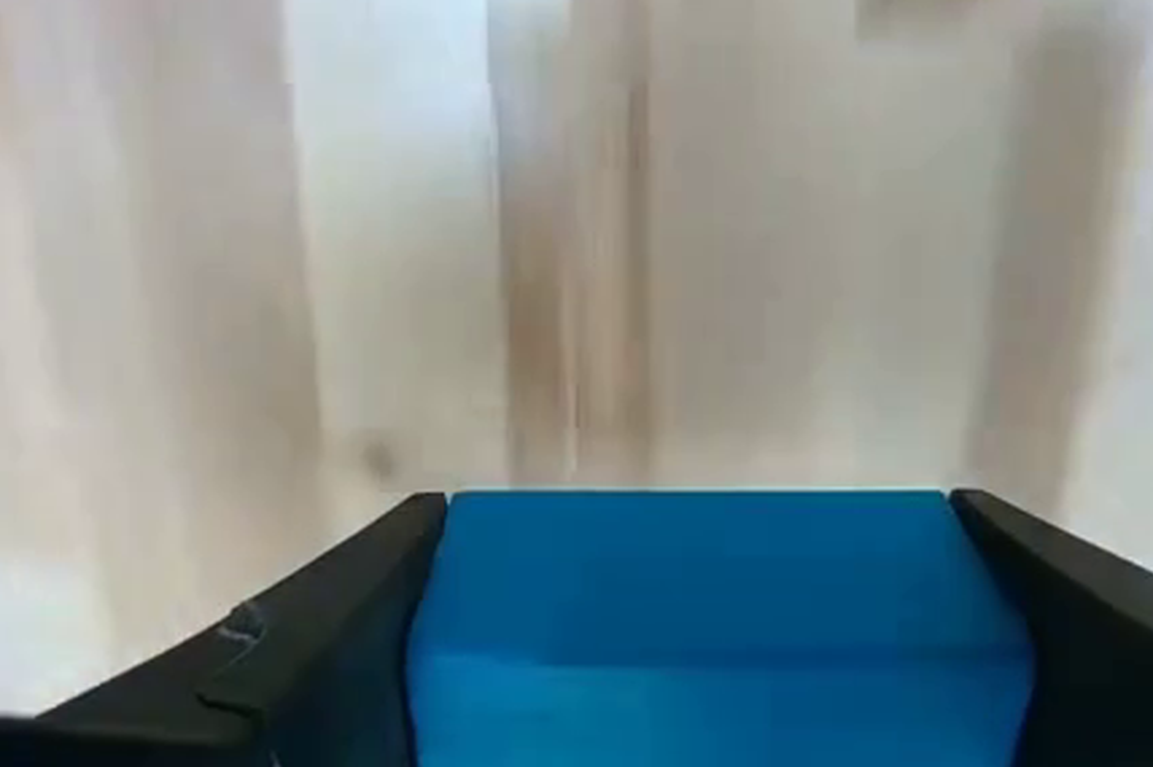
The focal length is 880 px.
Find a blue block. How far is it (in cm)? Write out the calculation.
Location: (726, 666)
Edge pixels: (410, 675), (1030, 675)
Span in pixels = 1030 - 410 = 620 px
Actual span ~ 5.8 cm
Depth = focal length * actual span / span in pixels = 880 * 5.8 / 620 = 8.2 cm
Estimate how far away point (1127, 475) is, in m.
0.156
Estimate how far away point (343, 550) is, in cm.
8.6
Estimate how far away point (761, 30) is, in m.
0.131
